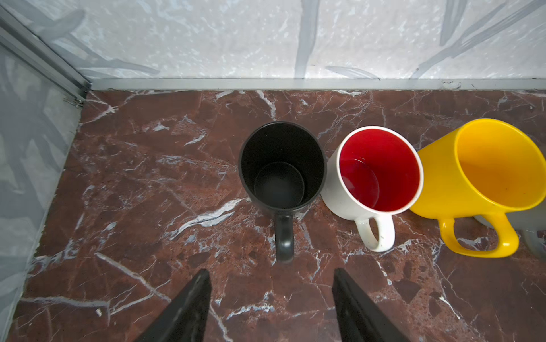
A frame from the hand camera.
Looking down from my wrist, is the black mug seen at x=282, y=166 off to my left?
no

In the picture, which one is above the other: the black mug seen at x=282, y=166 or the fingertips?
The black mug seen at x=282, y=166 appears above the fingertips in the picture.

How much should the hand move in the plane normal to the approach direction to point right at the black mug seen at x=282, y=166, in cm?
Go 1.7 cm right and 2.4 cm down.

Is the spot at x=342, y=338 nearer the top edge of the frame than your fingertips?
No.

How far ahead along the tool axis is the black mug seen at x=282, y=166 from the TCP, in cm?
Still 17.4 cm.

